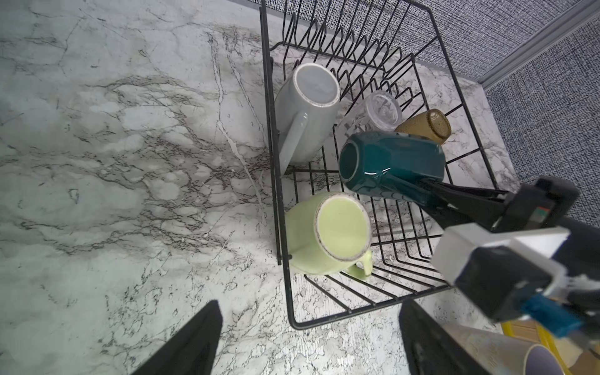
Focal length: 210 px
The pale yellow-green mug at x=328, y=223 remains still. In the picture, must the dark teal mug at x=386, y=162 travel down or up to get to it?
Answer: Down
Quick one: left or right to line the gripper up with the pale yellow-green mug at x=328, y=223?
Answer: Right
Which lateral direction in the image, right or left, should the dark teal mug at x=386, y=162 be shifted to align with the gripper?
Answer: Left
